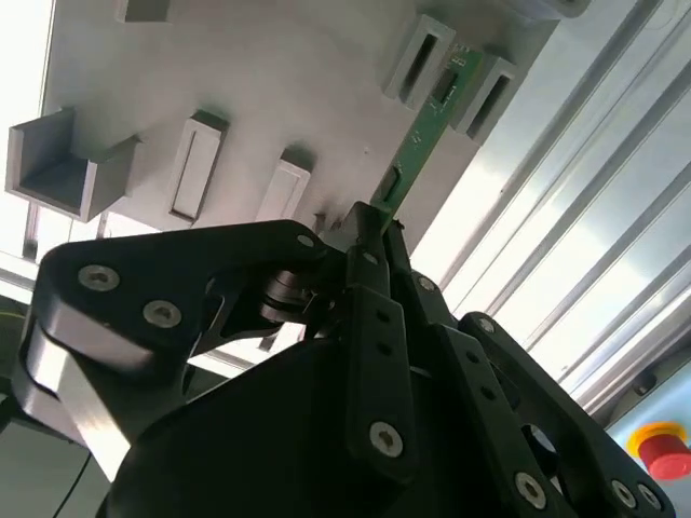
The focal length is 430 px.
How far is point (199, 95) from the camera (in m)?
0.206
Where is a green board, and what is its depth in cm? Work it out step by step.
Location: (433, 119)
Edges: (382, 209), (472, 50)
Apparent size = √((472 - 382)² + (209 - 50)²) = 183 px
Actual size ≈ 6.4 cm
Depth = focal length × actual size / apparent size = 430 × 6.4 / 183 = 15.0 cm
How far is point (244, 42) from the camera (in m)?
0.194
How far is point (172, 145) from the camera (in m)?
0.218
